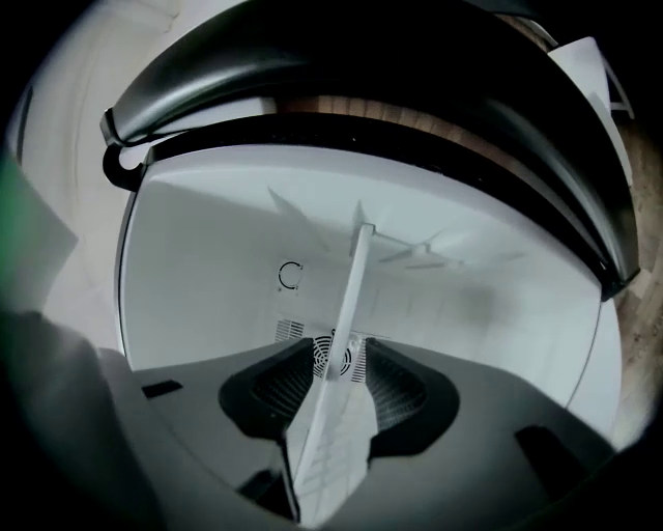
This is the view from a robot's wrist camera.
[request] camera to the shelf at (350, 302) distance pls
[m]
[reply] around 0.086 m
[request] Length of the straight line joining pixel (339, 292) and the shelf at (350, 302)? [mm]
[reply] around 162 mm
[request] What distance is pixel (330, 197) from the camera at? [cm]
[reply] around 6.2 cm
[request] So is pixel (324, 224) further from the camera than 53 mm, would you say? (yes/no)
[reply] yes
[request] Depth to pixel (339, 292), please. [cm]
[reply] around 24.5 cm
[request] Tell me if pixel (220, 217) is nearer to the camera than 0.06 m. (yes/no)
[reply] no
